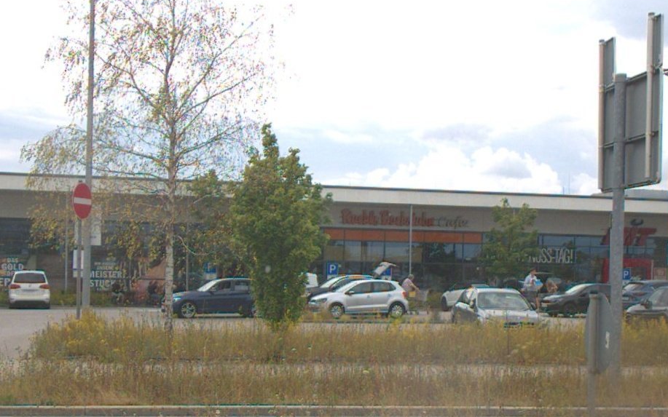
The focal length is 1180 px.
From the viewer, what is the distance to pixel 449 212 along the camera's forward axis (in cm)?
7242

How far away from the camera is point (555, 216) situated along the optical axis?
74.5m

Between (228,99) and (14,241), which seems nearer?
(228,99)

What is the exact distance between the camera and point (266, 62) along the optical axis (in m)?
22.5

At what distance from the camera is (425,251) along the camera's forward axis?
71771mm

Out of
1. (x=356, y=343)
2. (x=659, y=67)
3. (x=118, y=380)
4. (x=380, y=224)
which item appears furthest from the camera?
(x=380, y=224)

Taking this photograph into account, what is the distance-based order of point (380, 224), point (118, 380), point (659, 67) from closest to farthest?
point (118, 380) < point (659, 67) < point (380, 224)

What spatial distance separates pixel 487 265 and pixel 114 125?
4538 cm

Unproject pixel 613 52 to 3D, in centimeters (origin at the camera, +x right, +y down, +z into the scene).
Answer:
(392, -209, 1673)

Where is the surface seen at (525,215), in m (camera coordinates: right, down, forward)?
(10.81, 0.42, 66.77)

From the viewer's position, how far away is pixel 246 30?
2183cm

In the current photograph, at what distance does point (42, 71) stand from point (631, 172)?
35.6 feet

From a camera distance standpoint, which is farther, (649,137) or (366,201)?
(366,201)

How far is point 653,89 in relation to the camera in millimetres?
15165

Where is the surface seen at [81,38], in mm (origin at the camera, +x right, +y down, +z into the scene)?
(-4849, -3113, 22821)

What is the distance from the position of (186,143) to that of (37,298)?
3528 centimetres

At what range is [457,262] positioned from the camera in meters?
72.5

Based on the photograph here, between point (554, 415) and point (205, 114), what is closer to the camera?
point (554, 415)

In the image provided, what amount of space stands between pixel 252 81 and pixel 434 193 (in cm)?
4581

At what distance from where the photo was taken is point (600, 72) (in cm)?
1681

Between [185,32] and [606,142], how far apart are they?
8311mm

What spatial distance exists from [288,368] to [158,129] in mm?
7402

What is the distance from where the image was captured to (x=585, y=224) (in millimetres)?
75144
